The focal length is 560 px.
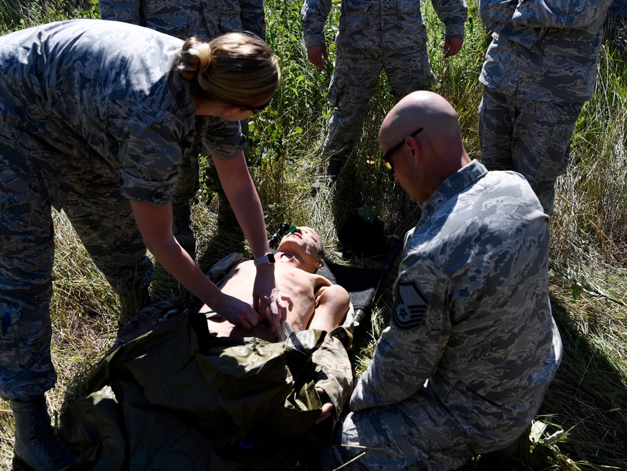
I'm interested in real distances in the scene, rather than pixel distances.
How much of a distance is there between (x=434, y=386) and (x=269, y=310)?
0.88 m

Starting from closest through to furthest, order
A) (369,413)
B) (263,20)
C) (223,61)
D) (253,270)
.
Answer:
(223,61) < (369,413) < (253,270) < (263,20)

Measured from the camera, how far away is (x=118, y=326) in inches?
142

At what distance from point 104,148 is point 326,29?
4206 mm

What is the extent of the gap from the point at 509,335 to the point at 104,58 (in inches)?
74.2

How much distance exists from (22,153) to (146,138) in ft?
2.16

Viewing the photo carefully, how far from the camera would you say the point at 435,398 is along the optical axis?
2390mm

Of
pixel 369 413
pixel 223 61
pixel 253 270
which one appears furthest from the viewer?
pixel 253 270

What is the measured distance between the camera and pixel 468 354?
7.21 ft

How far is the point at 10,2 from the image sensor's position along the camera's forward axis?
8174 millimetres

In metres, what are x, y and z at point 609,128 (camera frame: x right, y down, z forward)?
(2.48, -0.89, 4.69)

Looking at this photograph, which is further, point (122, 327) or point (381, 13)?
point (381, 13)

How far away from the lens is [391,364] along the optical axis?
2.27 metres

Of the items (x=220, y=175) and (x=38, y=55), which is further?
(x=220, y=175)

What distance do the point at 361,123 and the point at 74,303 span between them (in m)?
2.81

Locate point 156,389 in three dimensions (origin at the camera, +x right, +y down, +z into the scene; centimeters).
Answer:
(-67, 65, 240)

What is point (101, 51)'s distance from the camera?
221 centimetres

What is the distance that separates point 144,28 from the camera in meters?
2.35

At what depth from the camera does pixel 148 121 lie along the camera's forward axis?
211 centimetres

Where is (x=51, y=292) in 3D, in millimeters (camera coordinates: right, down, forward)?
(-1254, 273, 2699)

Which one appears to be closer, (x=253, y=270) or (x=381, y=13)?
(x=253, y=270)

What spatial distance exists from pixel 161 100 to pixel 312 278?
5.67ft

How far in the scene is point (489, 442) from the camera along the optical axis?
231cm
